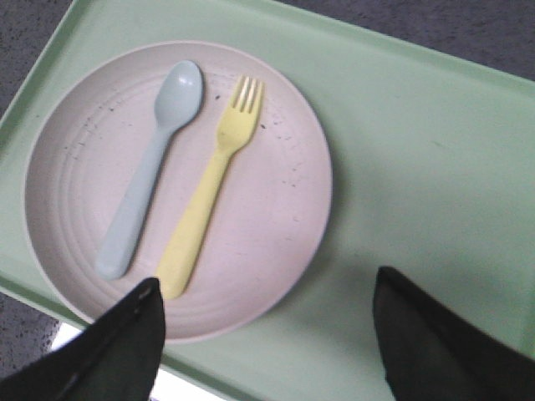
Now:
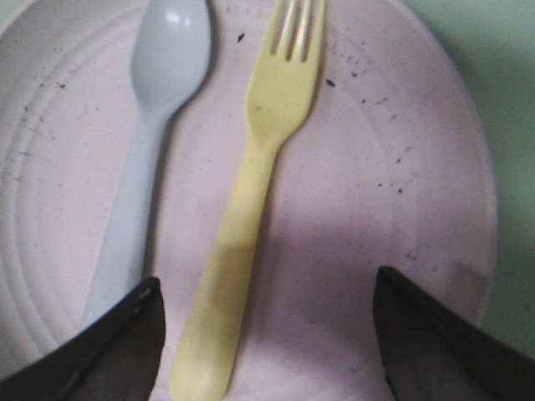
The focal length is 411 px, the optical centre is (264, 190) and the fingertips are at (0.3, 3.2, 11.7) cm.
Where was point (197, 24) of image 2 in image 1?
[195, 86]
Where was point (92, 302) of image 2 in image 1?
[109, 235]
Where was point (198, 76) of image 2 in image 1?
[192, 113]
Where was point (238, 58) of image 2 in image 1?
[215, 107]
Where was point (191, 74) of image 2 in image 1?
[188, 111]
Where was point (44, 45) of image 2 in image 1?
[106, 86]
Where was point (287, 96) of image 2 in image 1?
[239, 129]
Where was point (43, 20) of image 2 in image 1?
[109, 72]
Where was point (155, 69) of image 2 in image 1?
[168, 107]
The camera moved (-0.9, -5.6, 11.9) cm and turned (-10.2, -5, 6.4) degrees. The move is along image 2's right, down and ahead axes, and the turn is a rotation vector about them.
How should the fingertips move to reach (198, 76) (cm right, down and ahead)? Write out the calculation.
Same point in image 1: (192, 113)
Lens distortion: small
Corrected for the turn = (192, 113) rotated by (10.2, 5, -6.4) degrees = (213, 42)
Disparity in y = 42 - 76 = -34 px
Pixels from centre = 42 - 190 = -148 px
Depth = (focal length · move down - pixels from centre · move ahead) / disparity = (411 · (-5.6) - (-148) · 11.9) / (-34) = (-2301.6 - (-1761.2)) / (-34) = -540.4 / (-34) = 15.9 cm
Right of the camera = (x - centre x) · depth / focal length = (198 - 264) · 15.9 / 411 = -2.6 cm
Down from the camera = (y - centre y) · depth / focal length = (76 - 190) · 15.9 / 411 = -4.4 cm
From the fingertips = (right, down, depth) - fingertips = (-2.6, -4.4, 15.9) - (0.3, 3.2, 11.7) = (-2.9, -7.6, 4.2) cm
Between the fingers? no
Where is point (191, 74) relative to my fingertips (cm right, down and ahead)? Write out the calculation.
Same point in image 1: (188, 111)
Lens distortion: small
Corrected for the turn = (188, 111) rotated by (10.2, 5, -6.4) degrees = (209, 41)
Disparity in y = 41 - 74 = -33 px
Pixels from centre = 41 - 190 = -149 px
Depth = (focal length · move down - pixels from centre · move ahead) / disparity = (411 · (-5.6) - (-149) · 11.9) / (-33) = (-2301.6 - (-1773.1)) / (-33) = -528.5 / (-33) = 16.0 cm
Right of the camera = (x - centre x) · depth / focal length = (191 - 264) · 16.0 / 411 = -2.8 cm
Down from the camera = (y - centre y) · depth / focal length = (74 - 190) · 16.0 / 411 = -4.5 cm
From the fingertips = (right, down, depth) - fingertips = (-2.8, -4.5, 16.0) - (0.3, 3.2, 11.7) = (-3.1, -7.7, 4.3) cm
Between the fingers? no
